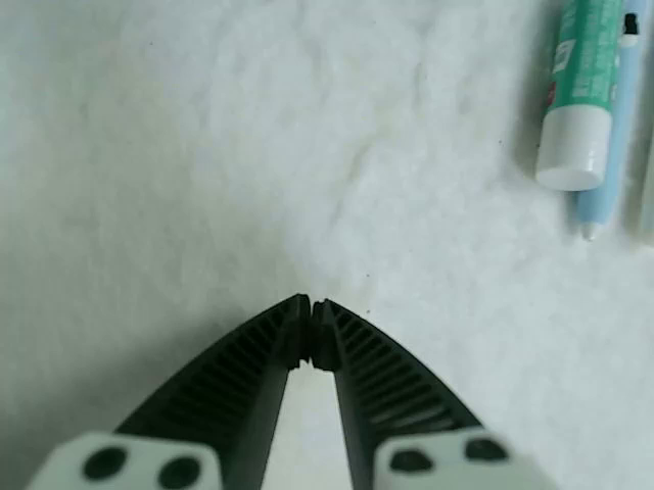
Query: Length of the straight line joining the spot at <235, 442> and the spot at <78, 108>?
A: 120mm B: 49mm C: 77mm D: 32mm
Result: A
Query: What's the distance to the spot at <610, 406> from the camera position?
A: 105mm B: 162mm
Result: B
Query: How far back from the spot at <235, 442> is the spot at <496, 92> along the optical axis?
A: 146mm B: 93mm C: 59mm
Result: B
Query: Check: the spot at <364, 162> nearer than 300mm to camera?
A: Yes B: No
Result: A
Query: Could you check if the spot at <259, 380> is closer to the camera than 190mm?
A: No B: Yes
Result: B
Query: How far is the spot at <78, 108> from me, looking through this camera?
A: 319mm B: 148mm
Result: B
